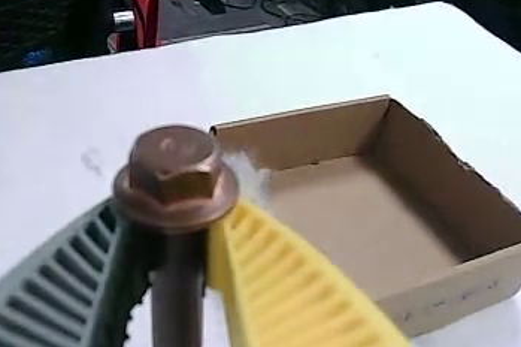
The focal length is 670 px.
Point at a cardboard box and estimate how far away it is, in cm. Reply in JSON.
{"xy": [366, 183], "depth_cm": 51.5}
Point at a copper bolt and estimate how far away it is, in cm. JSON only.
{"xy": [176, 186], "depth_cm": 11.3}
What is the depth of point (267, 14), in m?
2.381
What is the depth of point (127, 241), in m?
0.111
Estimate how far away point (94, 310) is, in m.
0.095
